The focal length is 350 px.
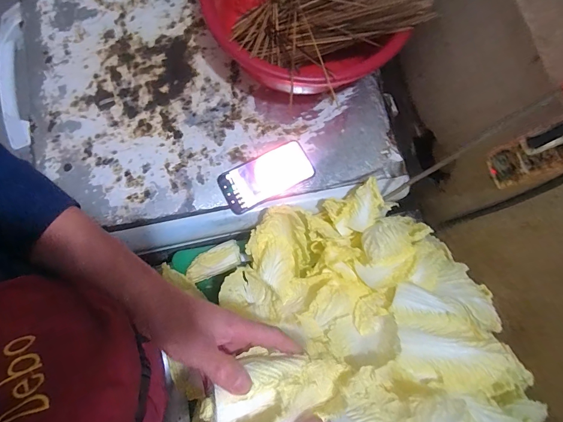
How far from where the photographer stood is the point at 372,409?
43.7cm

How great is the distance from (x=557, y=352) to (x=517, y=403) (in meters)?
0.103

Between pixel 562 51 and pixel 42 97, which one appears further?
pixel 42 97

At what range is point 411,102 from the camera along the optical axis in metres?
0.676

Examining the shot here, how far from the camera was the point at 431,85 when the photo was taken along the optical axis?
62.7cm

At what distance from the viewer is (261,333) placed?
1.122 ft

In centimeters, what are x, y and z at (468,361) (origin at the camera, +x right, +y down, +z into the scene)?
(25.9, 21.0, 51.9)

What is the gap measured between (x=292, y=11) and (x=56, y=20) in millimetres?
474

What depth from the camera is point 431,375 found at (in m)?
0.537

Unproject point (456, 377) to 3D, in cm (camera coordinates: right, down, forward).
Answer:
(24.6, 23.6, 52.6)

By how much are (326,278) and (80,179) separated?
1.519 ft

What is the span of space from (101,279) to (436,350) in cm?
46.6

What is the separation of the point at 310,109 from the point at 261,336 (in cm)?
45.5

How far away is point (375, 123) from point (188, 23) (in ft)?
1.364

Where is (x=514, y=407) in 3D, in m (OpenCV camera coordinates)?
(0.336, 0.286, 0.548)

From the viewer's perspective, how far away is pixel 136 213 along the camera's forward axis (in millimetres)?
580

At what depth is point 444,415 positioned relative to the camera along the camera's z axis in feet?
1.454

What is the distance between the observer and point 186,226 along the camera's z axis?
0.594m

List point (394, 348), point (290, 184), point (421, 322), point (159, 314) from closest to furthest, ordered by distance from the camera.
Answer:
point (159, 314), point (394, 348), point (421, 322), point (290, 184)

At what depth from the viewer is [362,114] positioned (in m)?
0.671

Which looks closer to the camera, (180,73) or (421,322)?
(421,322)

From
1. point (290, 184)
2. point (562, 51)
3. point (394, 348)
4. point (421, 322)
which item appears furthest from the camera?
point (290, 184)

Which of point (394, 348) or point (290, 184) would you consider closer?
point (394, 348)
